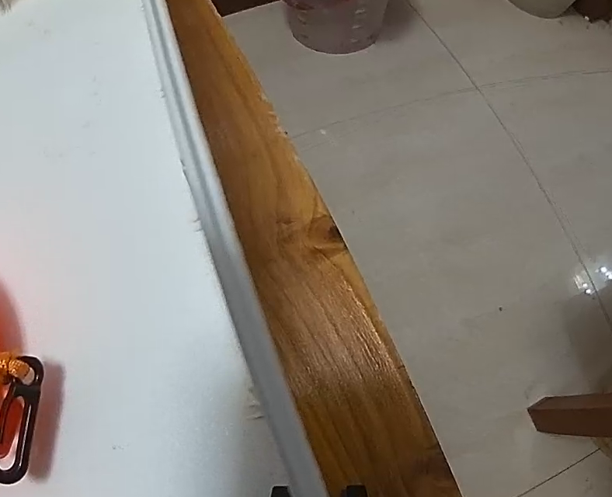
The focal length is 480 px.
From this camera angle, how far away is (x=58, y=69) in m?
0.18

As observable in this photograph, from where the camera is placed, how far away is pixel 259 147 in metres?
0.16

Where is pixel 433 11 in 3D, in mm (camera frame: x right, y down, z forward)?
(311, -635, 1106)

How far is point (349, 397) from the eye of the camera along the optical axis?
12.8 centimetres

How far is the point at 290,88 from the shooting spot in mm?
1005

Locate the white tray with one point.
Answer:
(189, 140)

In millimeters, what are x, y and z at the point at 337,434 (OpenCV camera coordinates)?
(9, 51, 124)

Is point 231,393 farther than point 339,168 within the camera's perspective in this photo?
No

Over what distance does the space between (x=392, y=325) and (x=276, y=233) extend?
703mm

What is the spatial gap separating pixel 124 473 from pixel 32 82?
165mm

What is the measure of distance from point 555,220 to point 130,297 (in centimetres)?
94.4

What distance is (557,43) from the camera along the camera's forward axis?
3.575 feet

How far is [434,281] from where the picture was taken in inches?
33.28

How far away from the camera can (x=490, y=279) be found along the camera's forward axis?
0.85 metres

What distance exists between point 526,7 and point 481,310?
0.90 metres

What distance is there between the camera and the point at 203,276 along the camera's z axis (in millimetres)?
142

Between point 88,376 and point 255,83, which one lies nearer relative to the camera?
point 88,376

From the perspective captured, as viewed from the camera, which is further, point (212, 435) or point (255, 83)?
point (255, 83)
